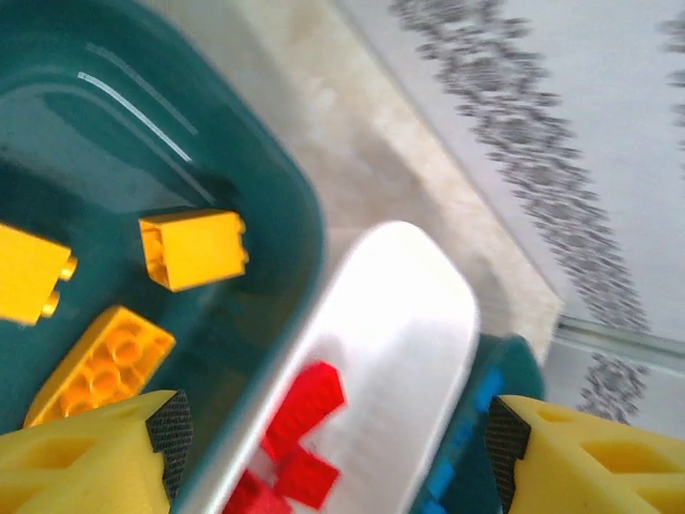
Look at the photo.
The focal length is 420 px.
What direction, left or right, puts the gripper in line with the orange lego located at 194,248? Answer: Going by the photo, left.
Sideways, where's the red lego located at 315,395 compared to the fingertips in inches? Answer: For the red lego located at 315,395: 0.6 in left.
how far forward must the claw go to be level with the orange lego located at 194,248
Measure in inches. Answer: Close to 4.4 in.
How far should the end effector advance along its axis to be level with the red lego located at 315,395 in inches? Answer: Still 5.6 in.
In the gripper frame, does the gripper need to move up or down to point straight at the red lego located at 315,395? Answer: To aim directly at the red lego located at 315,395, the end effector must shift, in its own frame, down.
